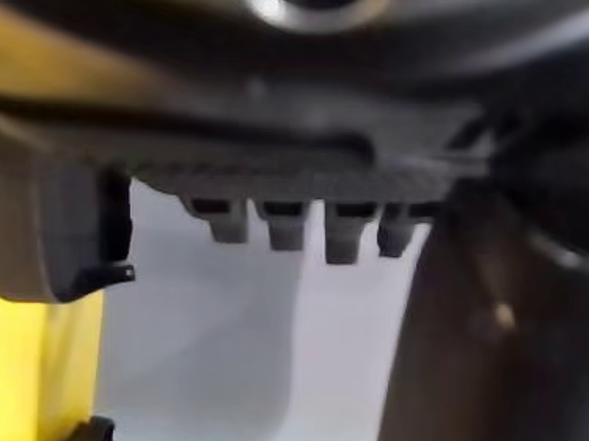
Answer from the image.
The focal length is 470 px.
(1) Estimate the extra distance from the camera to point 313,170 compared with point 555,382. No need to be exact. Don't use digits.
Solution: two centimetres
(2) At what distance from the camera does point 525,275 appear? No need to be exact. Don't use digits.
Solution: four centimetres
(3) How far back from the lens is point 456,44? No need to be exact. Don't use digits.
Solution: five centimetres
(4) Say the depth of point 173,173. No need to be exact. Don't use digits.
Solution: seven centimetres
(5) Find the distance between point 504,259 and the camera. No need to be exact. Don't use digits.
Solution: five centimetres
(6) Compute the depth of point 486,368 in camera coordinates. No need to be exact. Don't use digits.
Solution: four centimetres
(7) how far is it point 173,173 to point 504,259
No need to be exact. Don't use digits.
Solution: five centimetres
